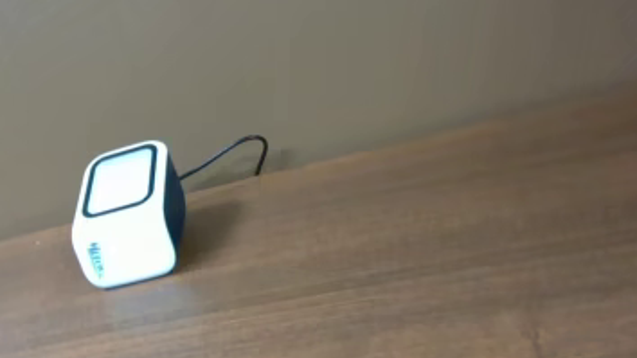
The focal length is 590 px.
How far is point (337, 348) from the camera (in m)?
0.369
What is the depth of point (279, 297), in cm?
43.8
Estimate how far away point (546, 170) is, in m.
0.477
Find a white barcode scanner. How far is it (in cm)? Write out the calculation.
Location: (134, 205)
Endpoints: (72, 228), (184, 201)
Apparent size = sqrt((184 - 72)^2 + (228 - 201)^2) = 115 px
Actual size ≈ 10.4 cm
Distance = focal length * actual size / apparent size = 590 * 10.4 / 115 = 53.4 cm
